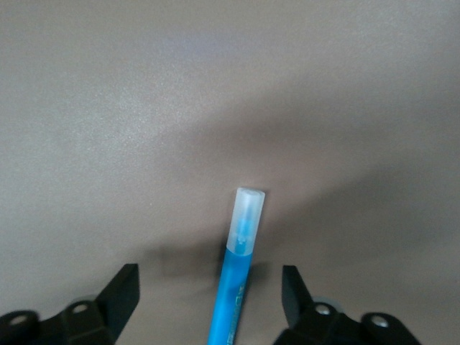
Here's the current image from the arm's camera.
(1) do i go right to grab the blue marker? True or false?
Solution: True
